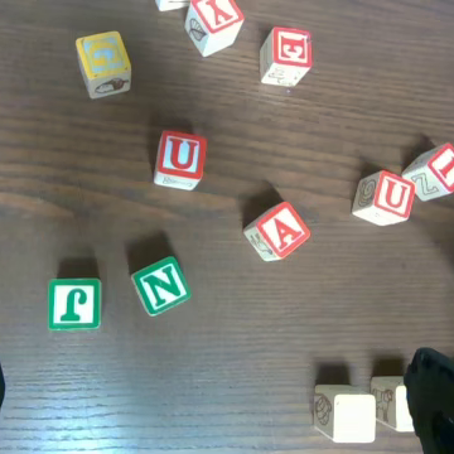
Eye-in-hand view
Q: To make the red-bordered cube @ [182, 146] bump the green-bordered airplane cube @ [76, 295] by a sideways shove, should the shove go leftward or rightward, as the camera sees it?
A) leftward
B) rightward
A: A
Q: Which edge should a side-to-side scan start from, left or right, if the green-bordered airplane cube @ [76, 295] is meant to come after the red-lettered cube @ [384, 196]?
A) right
B) left
A: A
Q: Without any mirroring error, which side of the gripper does the red-lettered cube @ [384, 196] show up on in the camera image, right or left?
A) right
B) left
A: A
